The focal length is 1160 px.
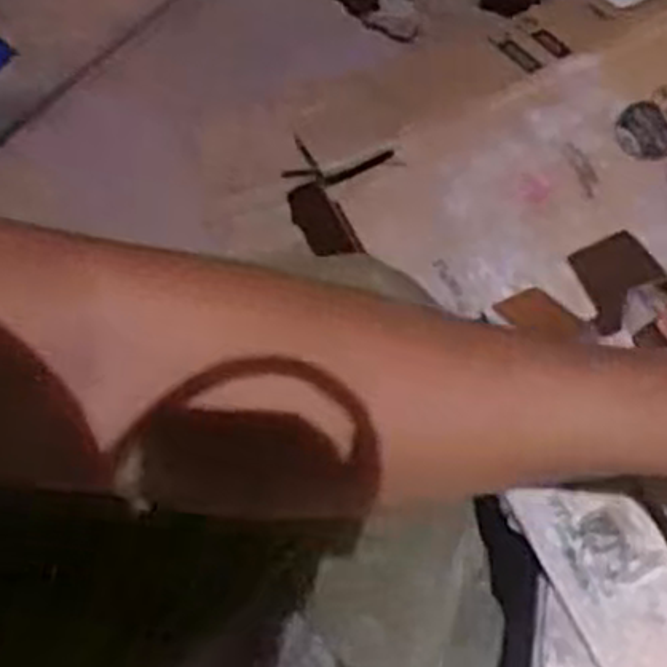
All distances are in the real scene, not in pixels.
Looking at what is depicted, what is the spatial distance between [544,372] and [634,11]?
53.5cm

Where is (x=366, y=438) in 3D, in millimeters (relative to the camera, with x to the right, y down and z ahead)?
(12, 35, 400)

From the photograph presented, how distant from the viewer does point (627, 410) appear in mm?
411

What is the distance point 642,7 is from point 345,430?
0.591m

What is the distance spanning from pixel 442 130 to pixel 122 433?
0.500m

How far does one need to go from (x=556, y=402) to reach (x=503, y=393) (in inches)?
0.78

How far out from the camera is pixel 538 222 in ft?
2.559

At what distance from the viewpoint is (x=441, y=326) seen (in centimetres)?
41.6

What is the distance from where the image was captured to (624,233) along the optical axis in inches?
29.89

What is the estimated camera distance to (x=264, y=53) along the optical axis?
1403mm

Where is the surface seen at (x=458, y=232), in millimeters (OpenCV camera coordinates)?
(87, -70, 796)

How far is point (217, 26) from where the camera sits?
143.1cm

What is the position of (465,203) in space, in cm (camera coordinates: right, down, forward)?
(9.1, -9.0, 79.8)

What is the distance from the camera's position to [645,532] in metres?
0.657

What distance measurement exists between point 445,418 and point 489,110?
0.461 metres

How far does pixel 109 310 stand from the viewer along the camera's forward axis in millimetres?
375

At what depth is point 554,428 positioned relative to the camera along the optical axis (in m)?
0.413
